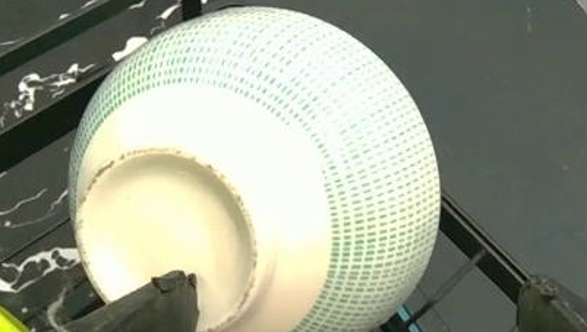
Operator: Depth of the point at (205,302) from the viewer?
Robot: 151 mm
Operator: Please report the distance between the lens and the point at (237,152).
Robot: 148 mm
Operator: Please report the distance between the lens and the point at (379,312).
Robot: 177 mm
Operator: Please tell me the depth of the point at (432,37) as seen from the camera.
Robot: 491 mm
Operator: Measure how far the point at (335,103) and the point at (379,312) are from each other.
Robot: 61 mm
Operator: How far into the scene is the point at (335,103), counting from the camera?
Robot: 162 mm
Operator: How far is the point at (123,243) from where the picture was taken?
Robot: 155 mm
Operator: Can you tell how far the point at (210,192) is from the camera?
Robot: 145 mm
